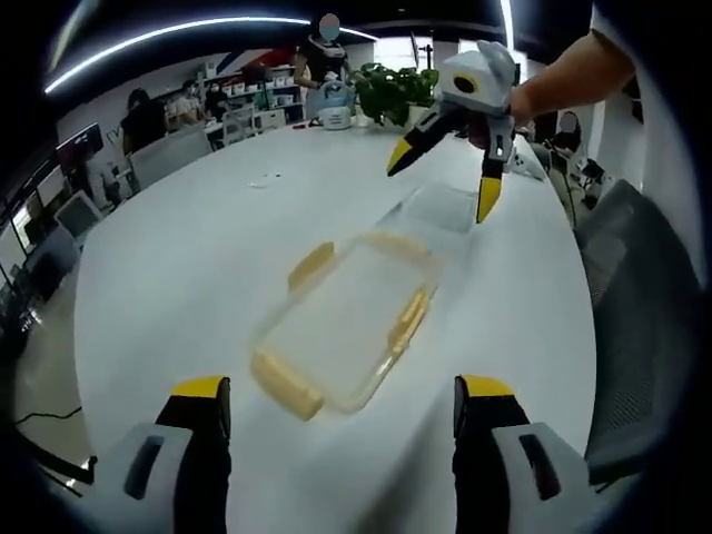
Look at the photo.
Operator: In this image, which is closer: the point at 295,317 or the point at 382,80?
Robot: The point at 295,317 is nearer.
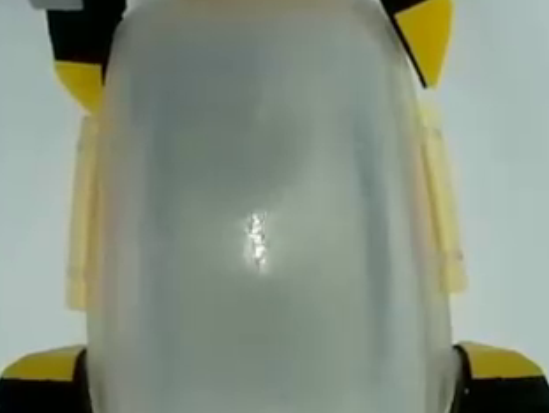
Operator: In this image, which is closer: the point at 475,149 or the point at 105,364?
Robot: The point at 105,364 is nearer.
